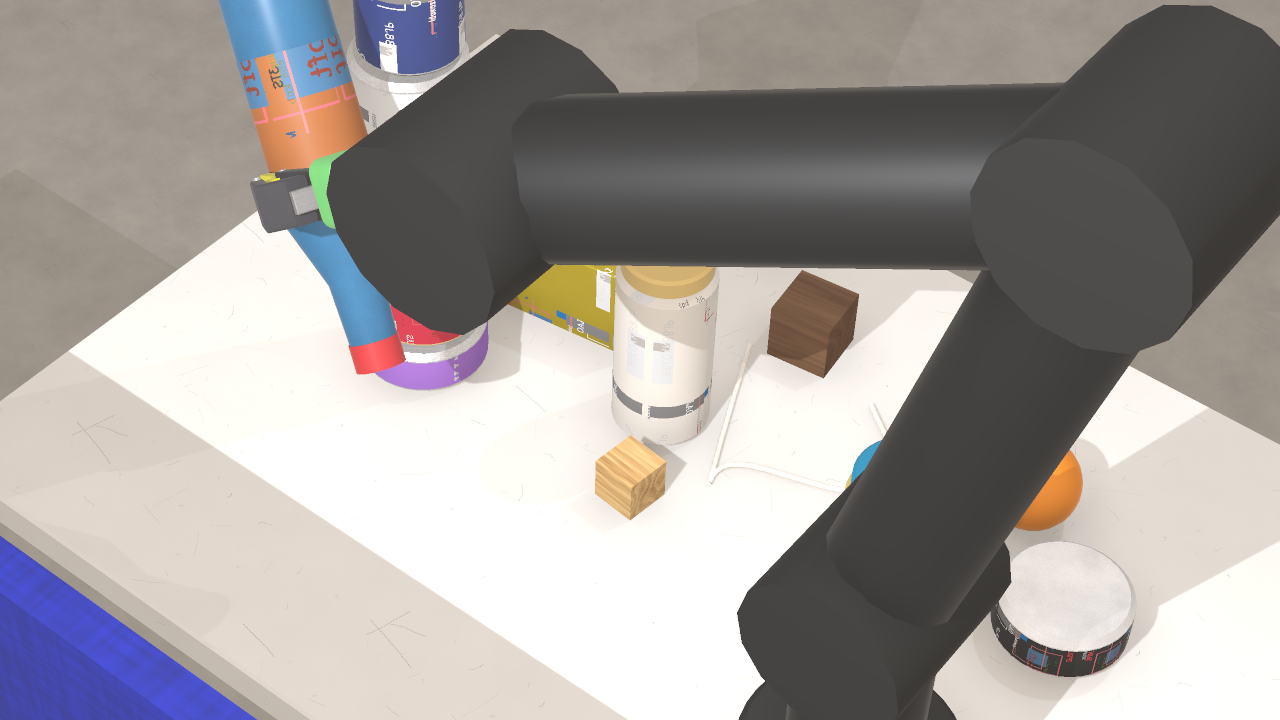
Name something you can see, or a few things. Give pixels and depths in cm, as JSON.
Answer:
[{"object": "bottle", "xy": [306, 129], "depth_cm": 133.5}, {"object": "cube", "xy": [630, 477], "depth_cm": 150.4}]

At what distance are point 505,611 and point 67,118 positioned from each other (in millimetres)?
1643

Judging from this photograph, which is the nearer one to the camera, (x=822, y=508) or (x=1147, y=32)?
(x=1147, y=32)

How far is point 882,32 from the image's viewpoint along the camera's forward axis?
121.52 inches

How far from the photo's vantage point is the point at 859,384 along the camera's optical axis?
1.610 m

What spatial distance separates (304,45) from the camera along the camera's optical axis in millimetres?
1329

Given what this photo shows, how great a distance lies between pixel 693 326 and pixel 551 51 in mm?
406

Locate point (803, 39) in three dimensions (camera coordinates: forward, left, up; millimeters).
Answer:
(3072, -210, 413)

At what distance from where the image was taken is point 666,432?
1550mm

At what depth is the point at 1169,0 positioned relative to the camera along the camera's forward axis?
124.10 inches

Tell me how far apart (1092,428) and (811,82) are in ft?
4.856

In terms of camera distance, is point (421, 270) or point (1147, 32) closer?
point (1147, 32)

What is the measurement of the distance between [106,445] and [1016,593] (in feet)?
1.939

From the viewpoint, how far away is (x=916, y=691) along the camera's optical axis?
122.4cm

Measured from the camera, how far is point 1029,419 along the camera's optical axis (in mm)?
1056

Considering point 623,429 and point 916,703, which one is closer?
point 916,703

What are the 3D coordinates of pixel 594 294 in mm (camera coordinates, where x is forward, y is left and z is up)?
(1596, 30, 44)

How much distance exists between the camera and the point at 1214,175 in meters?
0.925
